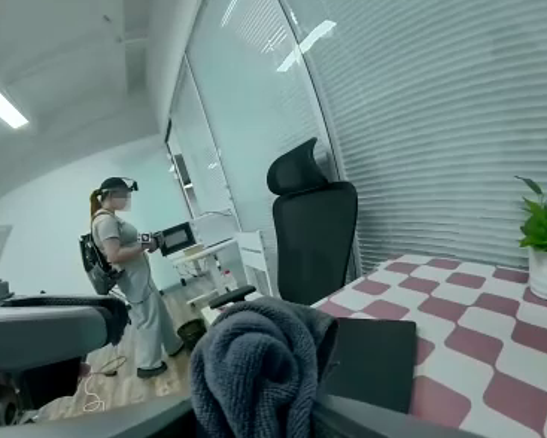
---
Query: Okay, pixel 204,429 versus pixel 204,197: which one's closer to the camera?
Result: pixel 204,429
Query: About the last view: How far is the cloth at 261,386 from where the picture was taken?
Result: 63 mm
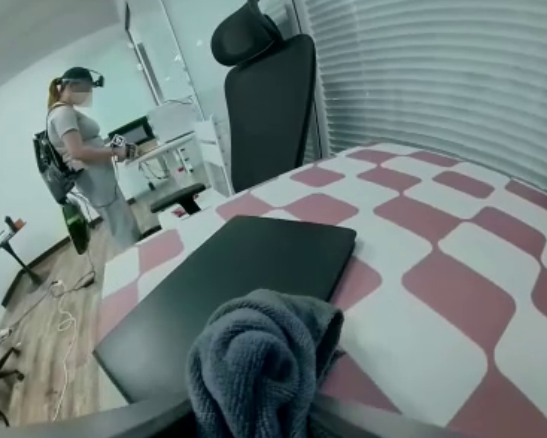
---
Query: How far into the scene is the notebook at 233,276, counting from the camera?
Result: 183 mm
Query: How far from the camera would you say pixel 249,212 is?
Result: 313 mm
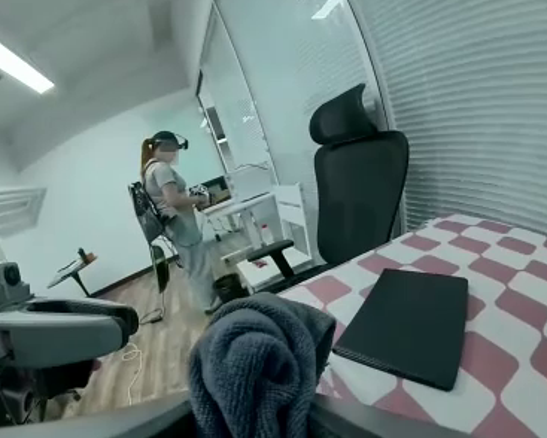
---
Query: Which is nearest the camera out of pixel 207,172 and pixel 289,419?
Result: pixel 289,419
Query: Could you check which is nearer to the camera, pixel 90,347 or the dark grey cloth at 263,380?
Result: the dark grey cloth at 263,380
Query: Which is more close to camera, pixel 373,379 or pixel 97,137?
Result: pixel 373,379
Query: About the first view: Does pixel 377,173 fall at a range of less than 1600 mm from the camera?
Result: yes
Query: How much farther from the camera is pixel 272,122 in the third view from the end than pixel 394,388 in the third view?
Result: 950 mm
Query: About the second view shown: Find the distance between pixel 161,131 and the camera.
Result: 1477 mm
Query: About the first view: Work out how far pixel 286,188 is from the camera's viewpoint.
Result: 981 mm
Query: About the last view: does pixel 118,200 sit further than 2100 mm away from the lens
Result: yes
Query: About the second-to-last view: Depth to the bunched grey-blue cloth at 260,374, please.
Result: 64 mm
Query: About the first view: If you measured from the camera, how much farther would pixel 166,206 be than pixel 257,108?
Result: 2258 mm
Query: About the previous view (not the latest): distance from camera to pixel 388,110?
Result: 504 mm
